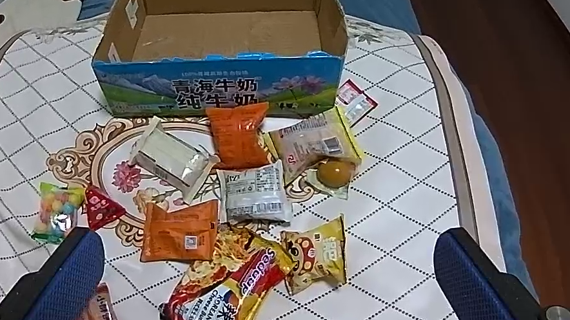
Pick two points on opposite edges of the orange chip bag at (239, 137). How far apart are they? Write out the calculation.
True size ≈ 8.8 cm
Edges: (236, 106), (243, 170)
Apparent size = √((243 - 236)² + (170 - 106)²) = 64 px
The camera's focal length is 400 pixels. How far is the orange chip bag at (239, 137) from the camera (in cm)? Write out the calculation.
Distance from the camera = focal length × true size / apparent size = 400 × 8.8 / 64 = 55.0 cm
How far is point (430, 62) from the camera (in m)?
0.66
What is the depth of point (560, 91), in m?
1.54
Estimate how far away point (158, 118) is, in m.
0.57
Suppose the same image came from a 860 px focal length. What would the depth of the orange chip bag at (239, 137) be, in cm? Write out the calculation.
Distance from the camera = focal length × true size / apparent size = 860 × 8.8 / 64 = 118.3 cm
